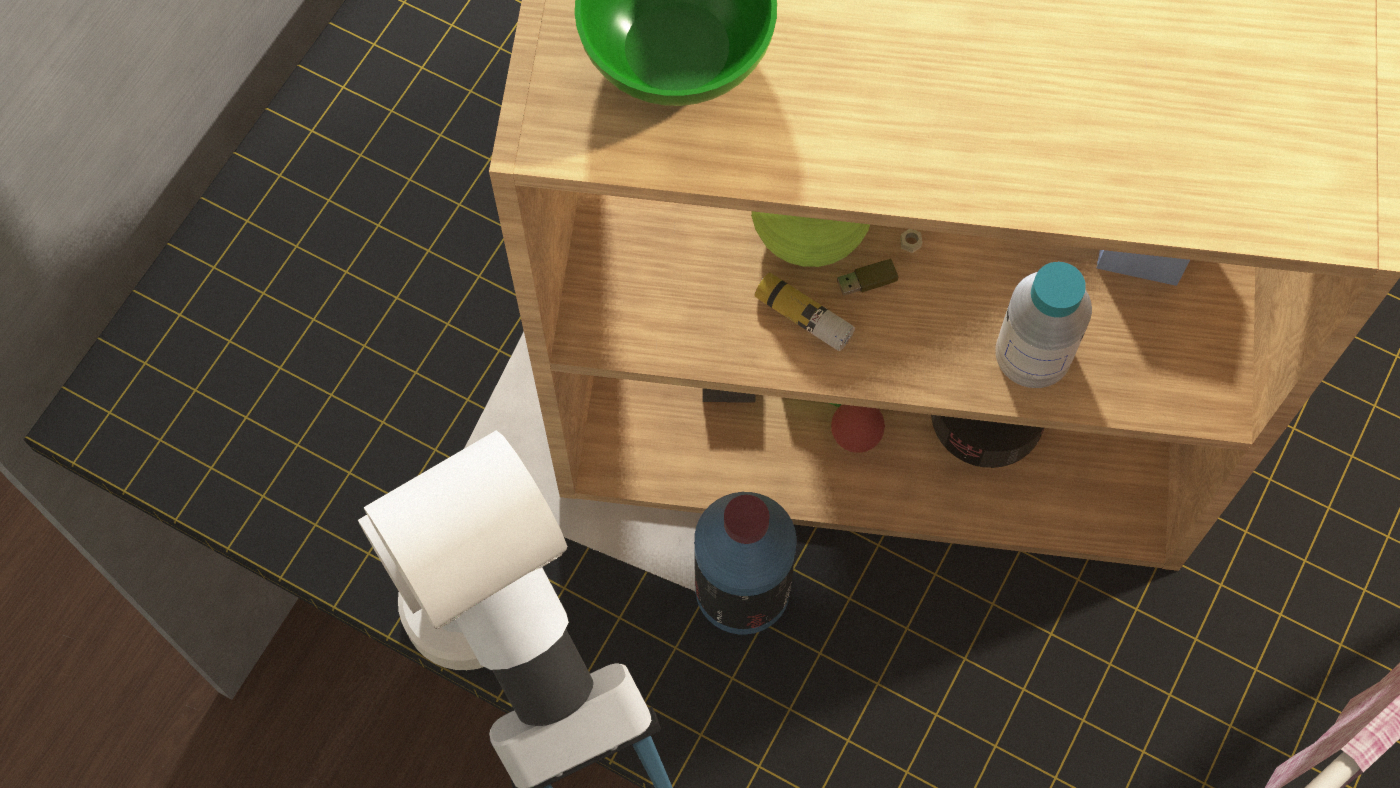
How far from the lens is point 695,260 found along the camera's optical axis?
123.9 centimetres

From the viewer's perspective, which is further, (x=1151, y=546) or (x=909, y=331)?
(x=1151, y=546)

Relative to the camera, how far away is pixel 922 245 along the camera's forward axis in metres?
1.242

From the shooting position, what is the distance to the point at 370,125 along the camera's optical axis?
5.167ft

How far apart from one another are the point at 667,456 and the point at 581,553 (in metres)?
0.097

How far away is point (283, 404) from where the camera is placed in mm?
1481

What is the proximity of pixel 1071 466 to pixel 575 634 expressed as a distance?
39.0 cm

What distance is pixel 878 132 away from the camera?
39.16 inches

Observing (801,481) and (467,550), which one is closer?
(467,550)

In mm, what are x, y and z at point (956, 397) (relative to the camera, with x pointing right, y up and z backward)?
(160, -2, -1202)

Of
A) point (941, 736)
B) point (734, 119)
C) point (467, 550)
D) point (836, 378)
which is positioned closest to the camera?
point (467, 550)

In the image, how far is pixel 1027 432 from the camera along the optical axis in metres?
1.382

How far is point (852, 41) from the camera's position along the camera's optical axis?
1016 millimetres

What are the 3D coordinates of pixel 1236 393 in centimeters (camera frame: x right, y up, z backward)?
(33.4, 0.0, -120.2)

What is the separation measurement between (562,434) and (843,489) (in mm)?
235

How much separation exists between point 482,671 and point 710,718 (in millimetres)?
169

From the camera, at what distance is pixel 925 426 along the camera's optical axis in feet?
4.780
